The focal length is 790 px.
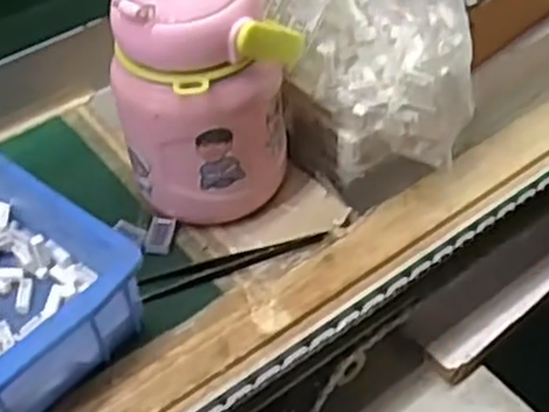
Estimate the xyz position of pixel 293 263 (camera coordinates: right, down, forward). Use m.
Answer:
(0.011, 0.034, 0.474)

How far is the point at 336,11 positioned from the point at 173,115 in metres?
0.141

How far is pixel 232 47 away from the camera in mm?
415

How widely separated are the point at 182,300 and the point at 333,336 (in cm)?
8.9

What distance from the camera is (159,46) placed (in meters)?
0.410

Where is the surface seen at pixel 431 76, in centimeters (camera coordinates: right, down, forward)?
(9.0, -7.5, 44.7)

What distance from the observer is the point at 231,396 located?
0.436 meters

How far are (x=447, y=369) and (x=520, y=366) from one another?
2.455 feet

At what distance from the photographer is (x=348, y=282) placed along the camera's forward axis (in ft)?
1.532

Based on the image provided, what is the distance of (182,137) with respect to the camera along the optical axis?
1.464 ft

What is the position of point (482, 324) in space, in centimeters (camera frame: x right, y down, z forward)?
(14.7, 8.3, 55.9)

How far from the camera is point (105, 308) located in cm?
41.1

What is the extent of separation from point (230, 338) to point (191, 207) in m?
0.088

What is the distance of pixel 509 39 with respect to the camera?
21.66 inches

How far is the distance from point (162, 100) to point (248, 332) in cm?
13.8

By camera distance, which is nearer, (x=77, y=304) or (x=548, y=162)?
(x=77, y=304)

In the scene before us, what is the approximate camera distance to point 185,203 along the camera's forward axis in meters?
0.485

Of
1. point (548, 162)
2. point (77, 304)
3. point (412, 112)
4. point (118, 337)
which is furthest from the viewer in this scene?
point (548, 162)

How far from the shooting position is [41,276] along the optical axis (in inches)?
18.68

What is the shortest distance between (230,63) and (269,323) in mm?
147

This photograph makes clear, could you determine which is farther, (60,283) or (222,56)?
(60,283)

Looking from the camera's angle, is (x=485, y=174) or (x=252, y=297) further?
(x=485, y=174)

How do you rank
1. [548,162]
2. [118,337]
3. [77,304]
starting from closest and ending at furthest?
[77,304] < [118,337] < [548,162]
